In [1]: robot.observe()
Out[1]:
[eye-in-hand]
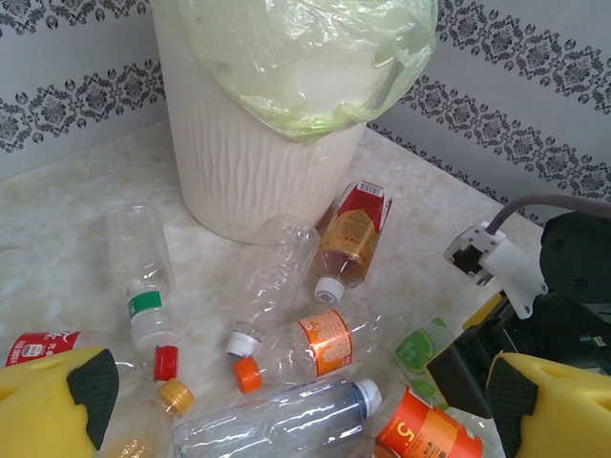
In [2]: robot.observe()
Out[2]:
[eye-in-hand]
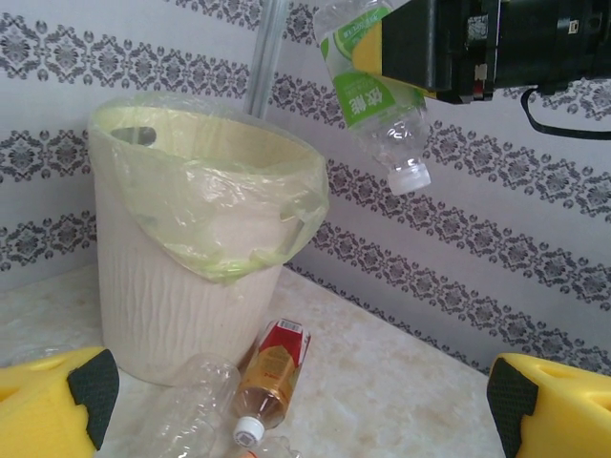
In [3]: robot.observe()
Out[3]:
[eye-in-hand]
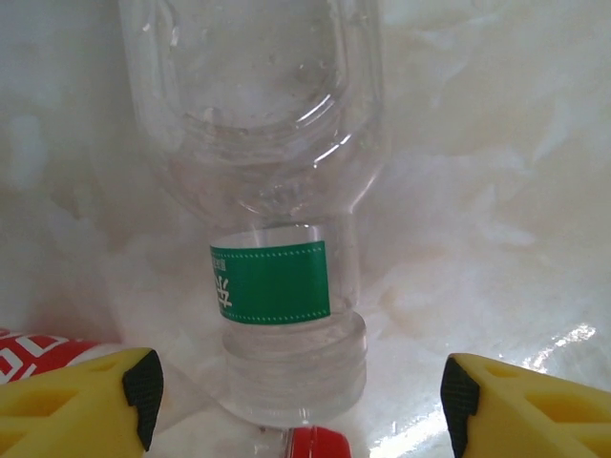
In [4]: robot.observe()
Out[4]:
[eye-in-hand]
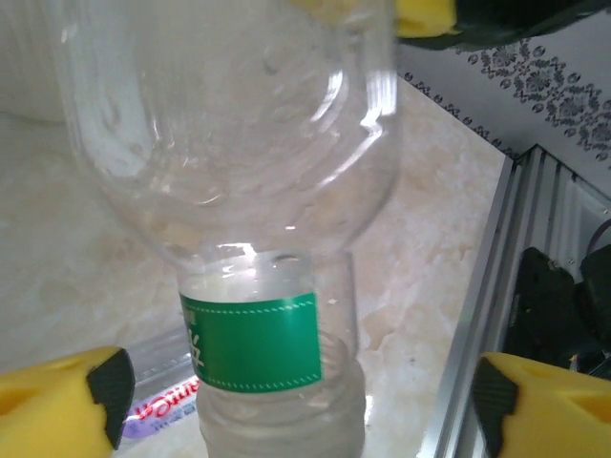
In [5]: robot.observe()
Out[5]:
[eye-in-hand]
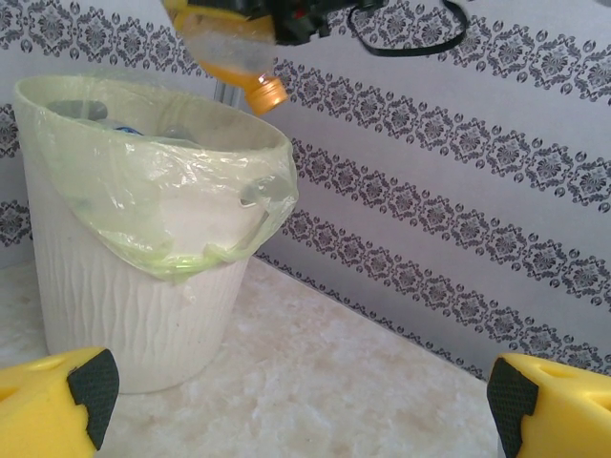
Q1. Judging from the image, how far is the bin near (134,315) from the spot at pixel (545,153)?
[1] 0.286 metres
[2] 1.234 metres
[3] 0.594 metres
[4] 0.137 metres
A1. 3

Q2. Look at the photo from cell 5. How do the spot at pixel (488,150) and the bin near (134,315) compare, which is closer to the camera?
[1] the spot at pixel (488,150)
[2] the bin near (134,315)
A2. 2

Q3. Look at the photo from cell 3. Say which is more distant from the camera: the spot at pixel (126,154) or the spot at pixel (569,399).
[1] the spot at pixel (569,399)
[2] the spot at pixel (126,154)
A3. 2

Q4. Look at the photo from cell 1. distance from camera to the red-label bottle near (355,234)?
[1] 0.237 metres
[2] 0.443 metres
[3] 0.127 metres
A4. 2

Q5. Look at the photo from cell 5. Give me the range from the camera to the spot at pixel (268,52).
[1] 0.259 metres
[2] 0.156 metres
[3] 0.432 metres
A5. 1

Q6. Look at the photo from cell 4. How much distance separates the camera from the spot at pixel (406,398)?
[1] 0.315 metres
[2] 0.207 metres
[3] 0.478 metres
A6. 1

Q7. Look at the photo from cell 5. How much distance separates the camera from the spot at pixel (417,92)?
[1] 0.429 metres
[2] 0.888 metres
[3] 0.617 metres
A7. 3

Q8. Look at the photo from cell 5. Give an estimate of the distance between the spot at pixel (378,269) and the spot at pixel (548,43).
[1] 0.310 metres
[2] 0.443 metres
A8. 2

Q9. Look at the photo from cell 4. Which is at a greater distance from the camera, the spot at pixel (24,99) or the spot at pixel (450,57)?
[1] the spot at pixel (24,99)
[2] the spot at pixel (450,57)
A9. 2

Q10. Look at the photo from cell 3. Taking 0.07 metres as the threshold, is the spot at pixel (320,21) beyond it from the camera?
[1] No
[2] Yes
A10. 2

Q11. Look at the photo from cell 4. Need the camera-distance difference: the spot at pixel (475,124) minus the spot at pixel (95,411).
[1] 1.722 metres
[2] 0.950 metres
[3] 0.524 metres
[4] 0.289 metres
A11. 3

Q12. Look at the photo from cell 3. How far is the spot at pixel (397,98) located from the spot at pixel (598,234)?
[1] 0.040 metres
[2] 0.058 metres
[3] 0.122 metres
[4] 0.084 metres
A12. 4

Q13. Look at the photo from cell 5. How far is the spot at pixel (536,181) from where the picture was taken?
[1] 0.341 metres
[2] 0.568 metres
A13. 2

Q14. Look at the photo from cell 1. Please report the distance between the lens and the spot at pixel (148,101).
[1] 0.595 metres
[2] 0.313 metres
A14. 1

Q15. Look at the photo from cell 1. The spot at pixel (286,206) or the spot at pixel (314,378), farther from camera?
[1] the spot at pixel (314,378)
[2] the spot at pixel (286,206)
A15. 2

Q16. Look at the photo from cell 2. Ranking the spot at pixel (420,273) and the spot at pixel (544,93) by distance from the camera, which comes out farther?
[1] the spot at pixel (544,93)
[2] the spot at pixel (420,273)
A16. 2

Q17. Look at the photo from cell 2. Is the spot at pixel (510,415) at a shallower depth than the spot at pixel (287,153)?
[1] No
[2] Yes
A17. 2

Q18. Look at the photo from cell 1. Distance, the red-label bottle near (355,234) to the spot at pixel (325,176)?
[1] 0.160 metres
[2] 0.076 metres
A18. 2

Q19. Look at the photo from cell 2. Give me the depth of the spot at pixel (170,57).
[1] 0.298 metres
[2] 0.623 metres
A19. 2

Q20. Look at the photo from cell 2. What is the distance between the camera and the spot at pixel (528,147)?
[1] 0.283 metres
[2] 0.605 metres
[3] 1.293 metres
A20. 2

